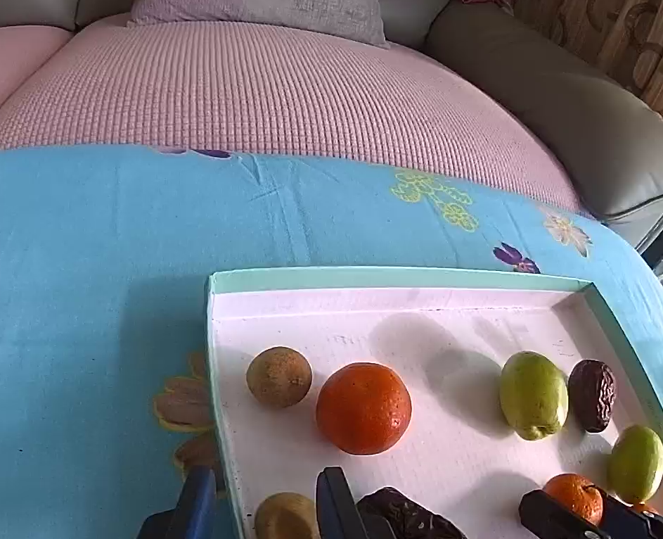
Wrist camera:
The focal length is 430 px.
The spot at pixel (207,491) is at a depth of 90 mm.
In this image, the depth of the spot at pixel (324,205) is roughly 291 mm.
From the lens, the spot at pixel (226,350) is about 190 mm away.
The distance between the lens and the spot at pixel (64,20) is 619 mm.
